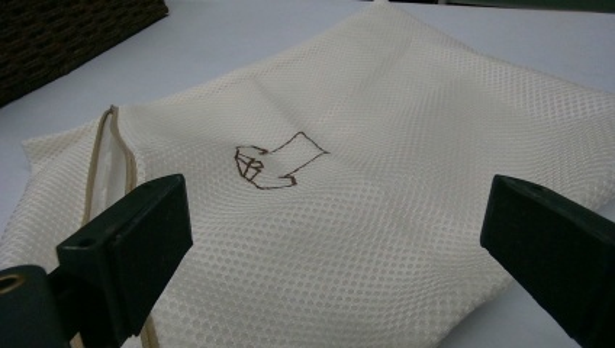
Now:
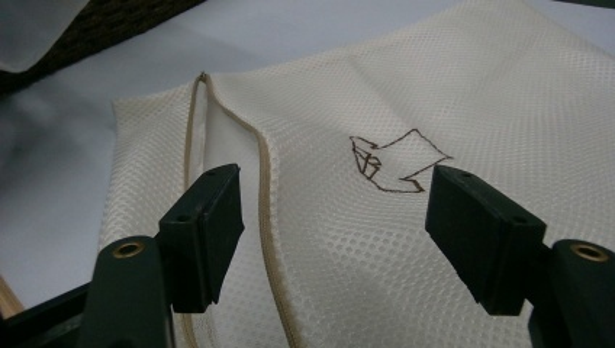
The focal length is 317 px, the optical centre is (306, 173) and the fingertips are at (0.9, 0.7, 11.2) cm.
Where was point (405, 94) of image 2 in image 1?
[297, 102]
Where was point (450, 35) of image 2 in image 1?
[339, 45]
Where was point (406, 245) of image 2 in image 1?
[269, 233]
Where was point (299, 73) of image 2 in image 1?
[204, 95]
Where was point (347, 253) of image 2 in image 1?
[215, 245]
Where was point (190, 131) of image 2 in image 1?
[96, 160]
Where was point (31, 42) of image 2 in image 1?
out of view
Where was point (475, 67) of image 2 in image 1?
[358, 71]
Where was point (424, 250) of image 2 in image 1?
[285, 234]
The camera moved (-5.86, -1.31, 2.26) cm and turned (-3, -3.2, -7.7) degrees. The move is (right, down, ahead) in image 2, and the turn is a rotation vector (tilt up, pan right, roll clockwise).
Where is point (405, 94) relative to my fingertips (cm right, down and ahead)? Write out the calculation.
Match in image 1: (297, 102)
Lens distortion: small
Without the rotation = (297, 102) rotated by (3, 3.2, 7.7) degrees = (326, 85)
Shift in x = 326 - 405 = -79 px
Pixels from centre = 326 - 306 = 20 px
Depth = (focal length * move right - pixels from centre * move ahead) / shift = (317 * (-5.86) - 20 * 2.26) / (-79) = (-1857.62 - 45.2) / (-79) = -1902.82 / (-79) = 24.1 cm
Right of the camera = (x - centre x) * depth / focal length = (405 - 306) * 24.1 / 317 = 7.5 cm
Down from the camera = (y - centre y) * depth / focal length = (94 - 173) * 24.1 / 317 = -6.0 cm
From the fingertips = (right, down, depth) - fingertips = (7.5, -6.0, 24.1) - (0.9, 0.7, 11.2) = (6.6, -6.7, 12.9) cm
Between the fingers? no
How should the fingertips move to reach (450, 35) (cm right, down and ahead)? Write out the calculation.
Match in image 1: (339, 45)
Lens distortion: small
Without the rotation = (339, 45) rotated by (3, 3.2, 7.7) degrees = (377, 31)
Shift in x = 377 - 450 = -73 px
Pixels from centre = 377 - 306 = 71 px
Depth = (focal length * move right - pixels from centre * move ahead) / shift = (317 * (-5.86) - 71 * 2.26) / (-73) = (-1857.62 - 160.46) / (-73) = -2018.08 / (-73) = 27.6 cm
Right of the camera ≈ 12.7 cm
Down from the camera ≈ -12.2 cm
From the fingertips = (right, down, depth) - fingertips = (12.7, -12.2, 27.6) - (0.9, 0.7, 11.2) = (11.8, -12.9, 16.4) cm
Between the fingers? no
